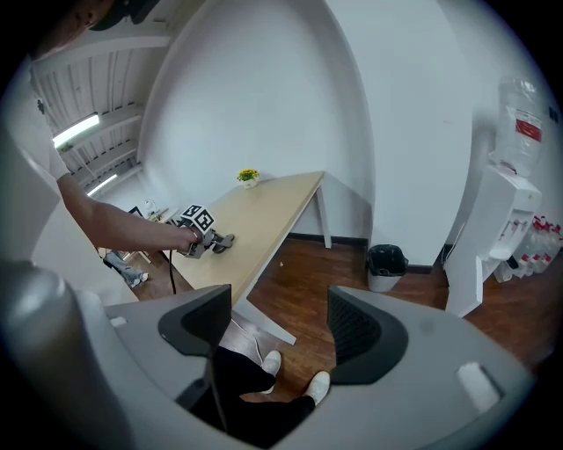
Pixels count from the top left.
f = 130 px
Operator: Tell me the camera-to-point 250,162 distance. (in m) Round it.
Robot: 1.16
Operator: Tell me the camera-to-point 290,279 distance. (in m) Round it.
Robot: 1.15
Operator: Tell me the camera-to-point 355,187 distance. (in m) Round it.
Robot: 0.89
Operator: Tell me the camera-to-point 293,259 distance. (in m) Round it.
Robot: 1.33
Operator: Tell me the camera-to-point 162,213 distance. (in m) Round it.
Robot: 2.16
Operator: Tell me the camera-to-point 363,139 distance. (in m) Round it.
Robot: 0.68
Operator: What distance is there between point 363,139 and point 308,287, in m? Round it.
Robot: 1.16
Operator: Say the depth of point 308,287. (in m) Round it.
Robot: 1.03
